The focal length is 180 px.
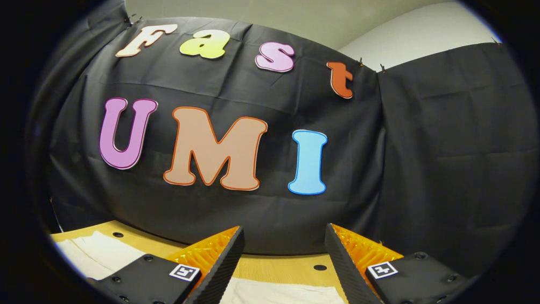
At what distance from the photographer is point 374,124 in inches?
32.63

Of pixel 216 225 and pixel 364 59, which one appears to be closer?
pixel 216 225

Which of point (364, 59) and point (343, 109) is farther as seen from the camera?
point (364, 59)

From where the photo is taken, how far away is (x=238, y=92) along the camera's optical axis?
0.61 meters

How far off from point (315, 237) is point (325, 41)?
2194 millimetres

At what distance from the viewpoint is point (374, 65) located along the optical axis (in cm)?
115.3

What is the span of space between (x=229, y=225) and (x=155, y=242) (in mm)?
392

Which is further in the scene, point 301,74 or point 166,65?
point 301,74

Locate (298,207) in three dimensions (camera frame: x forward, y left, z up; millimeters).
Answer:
(637, -109, -249)

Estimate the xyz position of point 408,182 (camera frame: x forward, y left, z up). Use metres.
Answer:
(0.686, -0.740, -0.186)

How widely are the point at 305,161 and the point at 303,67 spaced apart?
0.51 m

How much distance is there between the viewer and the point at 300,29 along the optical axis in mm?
1407

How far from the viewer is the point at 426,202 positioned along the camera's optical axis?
56.5 cm

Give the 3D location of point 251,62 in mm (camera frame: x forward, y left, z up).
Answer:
(648, 87, 438)

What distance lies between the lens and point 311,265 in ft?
1.85

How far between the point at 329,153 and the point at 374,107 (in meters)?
0.51

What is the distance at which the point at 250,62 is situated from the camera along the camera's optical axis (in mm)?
647

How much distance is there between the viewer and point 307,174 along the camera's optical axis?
2.162 feet

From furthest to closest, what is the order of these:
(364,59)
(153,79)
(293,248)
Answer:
(364,59), (293,248), (153,79)

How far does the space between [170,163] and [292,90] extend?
0.57 meters

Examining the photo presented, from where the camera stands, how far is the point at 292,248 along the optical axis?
63.7 centimetres

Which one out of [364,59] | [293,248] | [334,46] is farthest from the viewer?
[334,46]

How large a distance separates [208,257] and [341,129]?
30.60 inches
